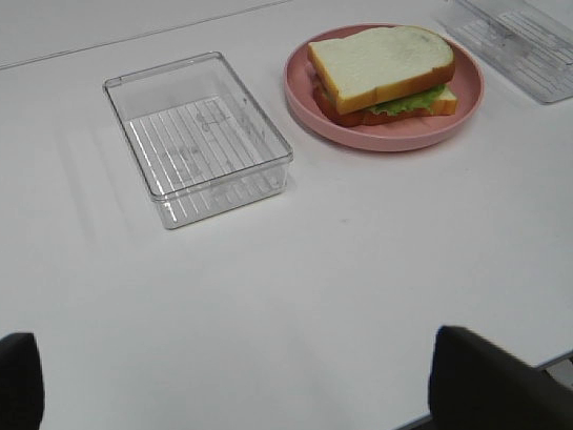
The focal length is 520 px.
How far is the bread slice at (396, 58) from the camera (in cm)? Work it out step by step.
Actual size ≈ 13.9 cm
Endpoints: (321, 79), (447, 44)
Size in the image = √((447 − 321)² + (79 − 44)²) = 131 px
Depth = focal length × actual size ÷ size in the image = 520 × 13.9 ÷ 131 = 55.2 cm
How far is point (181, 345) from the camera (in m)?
0.394
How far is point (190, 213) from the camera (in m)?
0.465
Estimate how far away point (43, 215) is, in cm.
48.9
